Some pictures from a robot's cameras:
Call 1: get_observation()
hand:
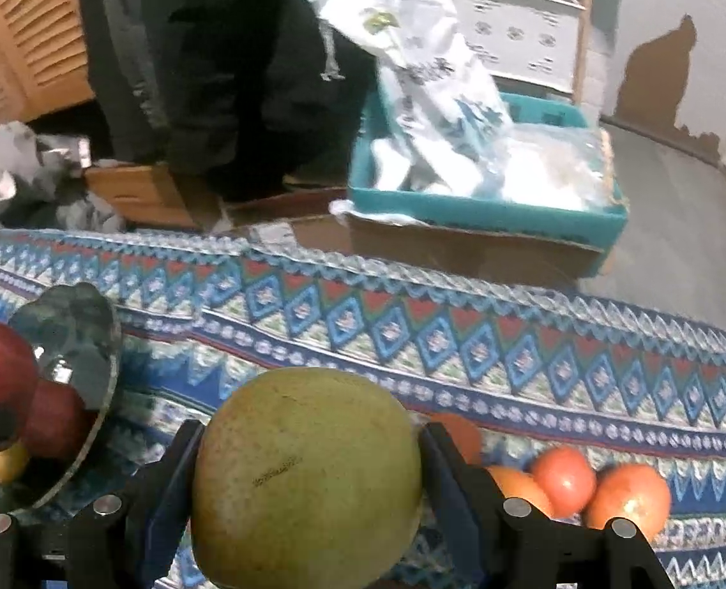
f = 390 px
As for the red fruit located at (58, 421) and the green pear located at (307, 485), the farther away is the red fruit.
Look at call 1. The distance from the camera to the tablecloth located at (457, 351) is 290 millimeters.
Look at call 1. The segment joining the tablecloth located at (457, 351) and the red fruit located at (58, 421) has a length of 312 millimeters.
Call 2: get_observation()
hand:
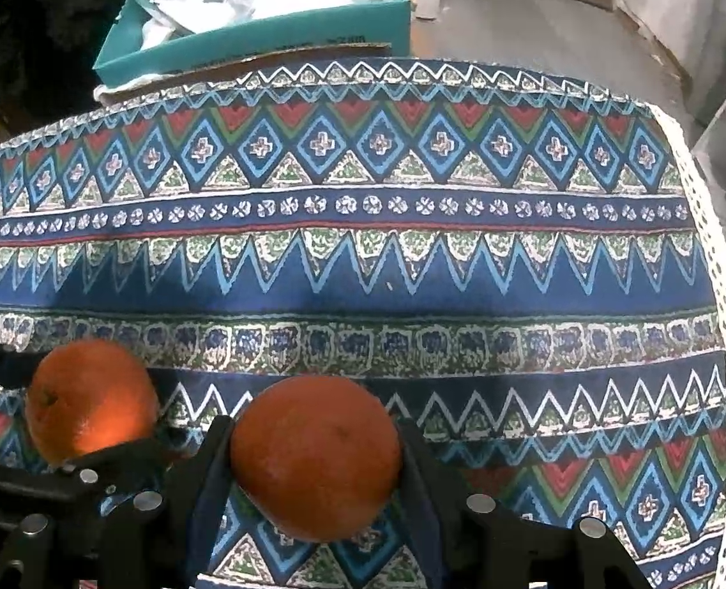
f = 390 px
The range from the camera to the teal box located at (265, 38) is 329 millimeters.
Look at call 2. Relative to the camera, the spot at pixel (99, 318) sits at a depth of 189 millimeters.
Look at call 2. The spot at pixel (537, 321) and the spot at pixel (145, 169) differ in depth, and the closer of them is the spot at pixel (537, 321).
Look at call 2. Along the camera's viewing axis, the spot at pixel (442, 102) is 220 millimeters out.
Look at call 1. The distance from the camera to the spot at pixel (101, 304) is 297 millimeters.
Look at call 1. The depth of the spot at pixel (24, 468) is 226 millimeters.
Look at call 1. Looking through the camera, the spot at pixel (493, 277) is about 510 millimeters away.
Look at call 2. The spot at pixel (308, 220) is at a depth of 206 millimeters.
